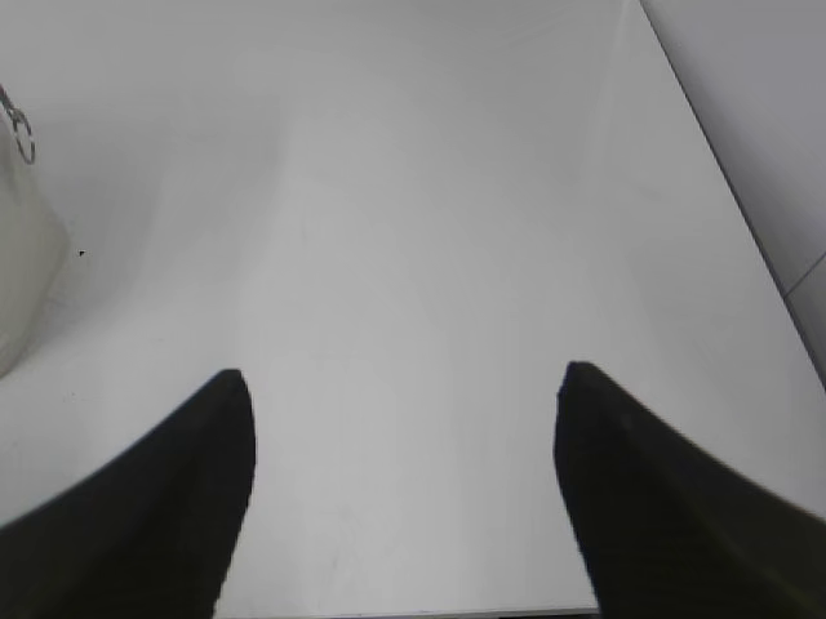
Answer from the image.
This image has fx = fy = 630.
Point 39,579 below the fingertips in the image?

Yes.

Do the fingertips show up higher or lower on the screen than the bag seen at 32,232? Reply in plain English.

The fingertips are lower in the image.

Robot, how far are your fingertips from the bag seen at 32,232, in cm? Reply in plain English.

Right now, the bag seen at 32,232 is 34.1 centimeters from the gripper tips.

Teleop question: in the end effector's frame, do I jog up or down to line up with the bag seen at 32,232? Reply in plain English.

In the gripper's frame, the vertical direction toward the bag seen at 32,232 is down.

